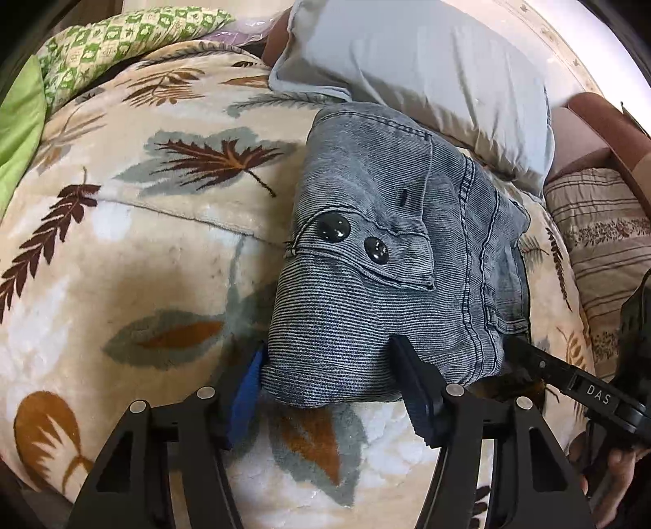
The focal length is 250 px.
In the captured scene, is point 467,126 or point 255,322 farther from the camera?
point 467,126

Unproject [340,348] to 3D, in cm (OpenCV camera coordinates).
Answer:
(0.5, 2.8, 9.9)

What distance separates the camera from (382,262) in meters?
0.12

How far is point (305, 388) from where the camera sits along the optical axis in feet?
0.31

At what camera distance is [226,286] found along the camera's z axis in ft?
0.46

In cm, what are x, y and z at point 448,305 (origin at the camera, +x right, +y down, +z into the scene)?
(6.8, 1.6, 13.1)

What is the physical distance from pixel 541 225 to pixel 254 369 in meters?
0.59

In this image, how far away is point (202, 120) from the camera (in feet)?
0.71

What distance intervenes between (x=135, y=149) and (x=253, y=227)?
0.17 m

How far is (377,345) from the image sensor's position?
0.11 m

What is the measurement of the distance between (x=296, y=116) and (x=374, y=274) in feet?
0.88

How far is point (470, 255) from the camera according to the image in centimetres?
15.1

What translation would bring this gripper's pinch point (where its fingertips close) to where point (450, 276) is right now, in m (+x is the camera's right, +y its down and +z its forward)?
(0.073, -0.036, 0.006)

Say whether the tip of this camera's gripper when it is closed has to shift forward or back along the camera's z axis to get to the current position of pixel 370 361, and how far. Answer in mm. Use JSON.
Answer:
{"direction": "back", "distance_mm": 27}

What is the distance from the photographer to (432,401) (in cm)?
7.0

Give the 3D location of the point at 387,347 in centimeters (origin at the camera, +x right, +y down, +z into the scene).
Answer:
(2.6, 3.1, 10.8)

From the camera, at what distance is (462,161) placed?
0.16 meters

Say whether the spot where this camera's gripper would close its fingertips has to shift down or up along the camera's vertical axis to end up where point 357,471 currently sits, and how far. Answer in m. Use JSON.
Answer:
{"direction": "down", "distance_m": 0.073}

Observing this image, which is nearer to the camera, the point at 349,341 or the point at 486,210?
the point at 349,341

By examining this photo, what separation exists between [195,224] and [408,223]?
0.14 metres

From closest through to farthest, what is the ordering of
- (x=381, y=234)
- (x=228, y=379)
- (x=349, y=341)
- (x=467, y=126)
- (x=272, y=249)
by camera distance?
1. (x=228, y=379)
2. (x=349, y=341)
3. (x=381, y=234)
4. (x=272, y=249)
5. (x=467, y=126)

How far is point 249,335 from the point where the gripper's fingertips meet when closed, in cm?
4.3

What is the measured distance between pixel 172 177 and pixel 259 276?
0.393 ft

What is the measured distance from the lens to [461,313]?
0.444ft

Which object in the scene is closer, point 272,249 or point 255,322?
point 255,322

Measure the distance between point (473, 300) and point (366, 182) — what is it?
0.10 metres

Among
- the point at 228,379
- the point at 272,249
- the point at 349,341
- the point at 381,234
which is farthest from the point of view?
the point at 272,249
